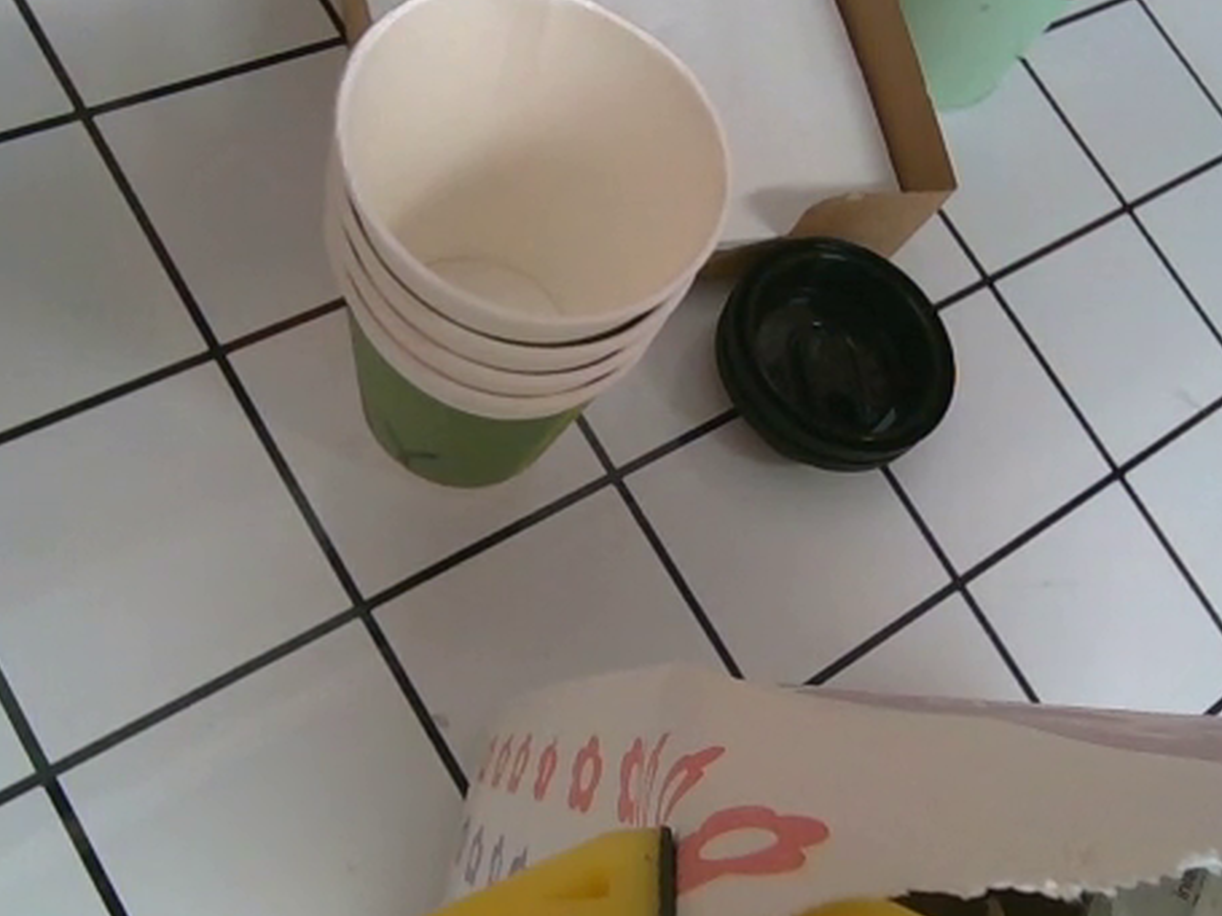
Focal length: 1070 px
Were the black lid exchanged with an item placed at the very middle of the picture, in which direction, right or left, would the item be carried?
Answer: right
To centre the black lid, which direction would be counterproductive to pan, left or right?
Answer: left
